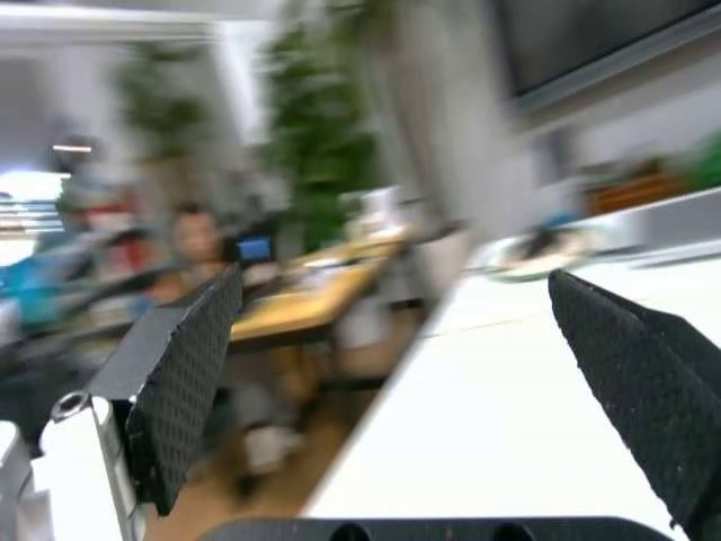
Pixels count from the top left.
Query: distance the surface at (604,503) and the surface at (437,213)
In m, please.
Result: It comes to 2.52 meters.
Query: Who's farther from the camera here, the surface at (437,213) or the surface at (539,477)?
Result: The surface at (437,213) is further.
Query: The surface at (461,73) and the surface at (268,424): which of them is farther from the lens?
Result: The surface at (461,73) lies farther out.
